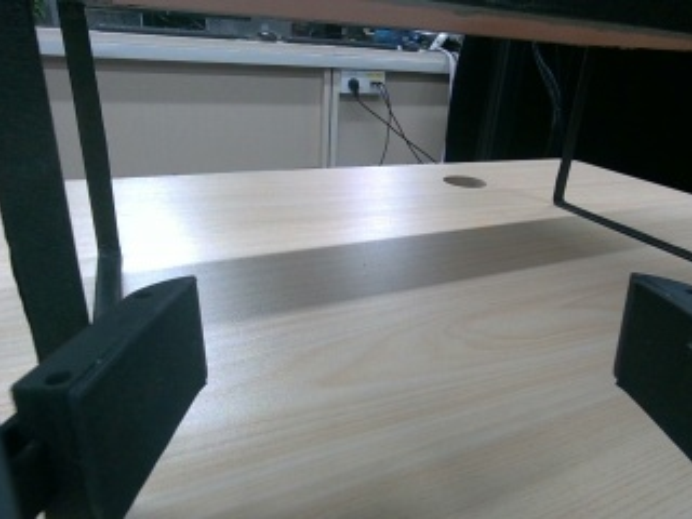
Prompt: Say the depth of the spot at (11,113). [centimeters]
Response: 11.2 centimeters.

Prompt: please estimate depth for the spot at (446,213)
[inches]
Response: 18.5 inches.

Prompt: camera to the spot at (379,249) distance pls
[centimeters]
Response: 37.1 centimeters.

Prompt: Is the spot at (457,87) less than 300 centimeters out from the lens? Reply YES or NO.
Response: YES.

